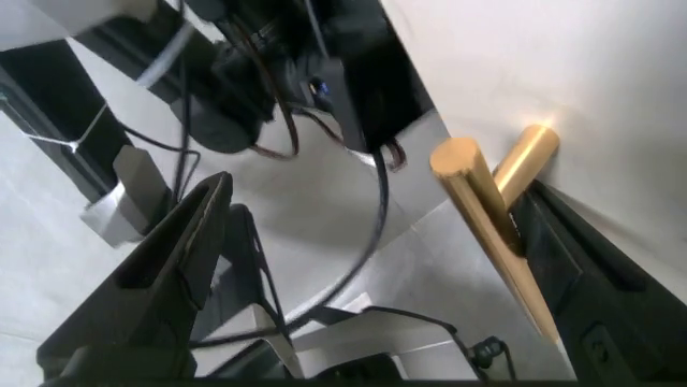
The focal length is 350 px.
[request] How far away from the viewer does the spot at (118, 82) sit?
[reply] 51.2 centimeters
[request] nearer the camera? the spot at (176, 42) or the spot at (235, 161)
[reply] the spot at (176, 42)
[request] Is the spot at (174, 49) at less than 10 centimeters from the camera?
[reply] no
[request] In this picture, how far from the camera is the spot at (195, 60)?
[reply] 25.9 centimeters
